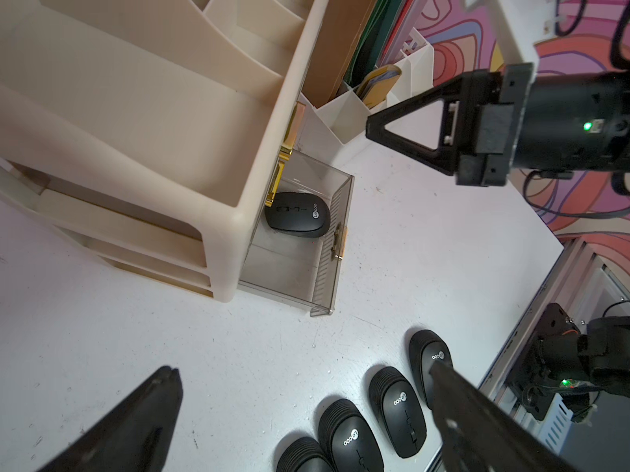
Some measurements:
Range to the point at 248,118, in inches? Approx. 6 inches
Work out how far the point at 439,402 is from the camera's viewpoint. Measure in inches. Approx. 4 inches
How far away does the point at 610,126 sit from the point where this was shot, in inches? Approx. 7 inches
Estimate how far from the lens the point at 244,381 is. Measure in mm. Approx. 318 millimetres
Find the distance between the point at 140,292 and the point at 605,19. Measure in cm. Approx. 80 centimetres
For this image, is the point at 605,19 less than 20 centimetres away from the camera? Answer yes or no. No
